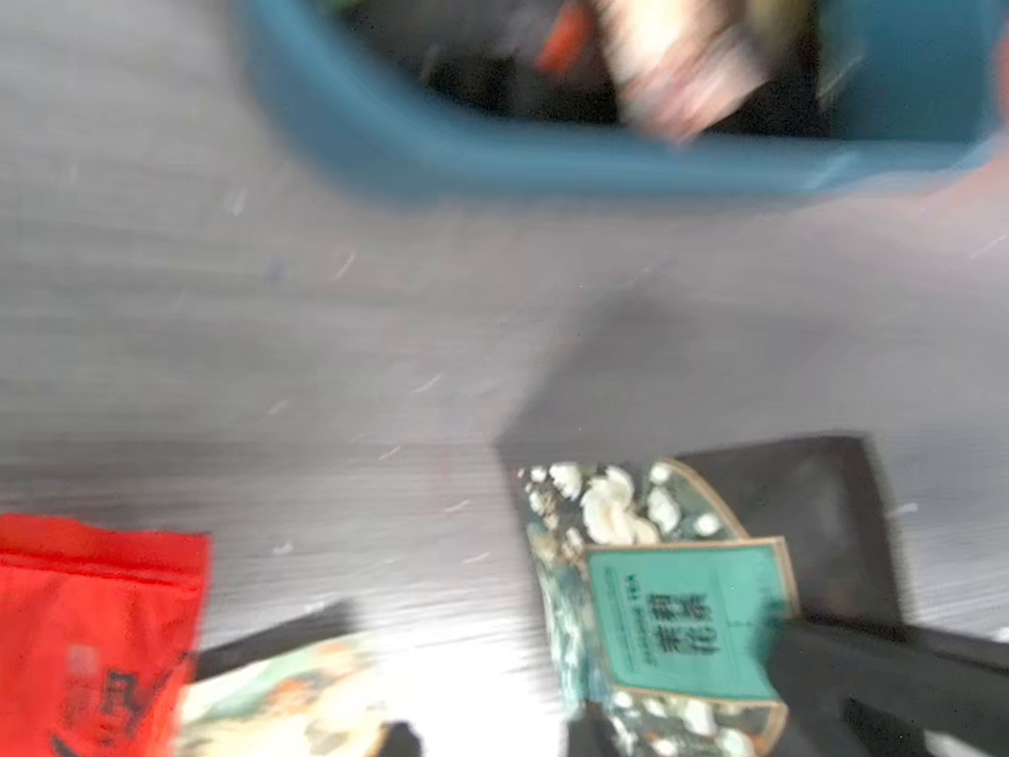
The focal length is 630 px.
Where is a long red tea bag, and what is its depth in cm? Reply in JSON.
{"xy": [39, 613], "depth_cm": 11.9}
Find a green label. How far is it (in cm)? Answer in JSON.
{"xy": [690, 605], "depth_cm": 14.0}
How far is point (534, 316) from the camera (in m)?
0.194
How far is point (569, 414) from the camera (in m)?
0.197
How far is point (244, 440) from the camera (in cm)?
15.6
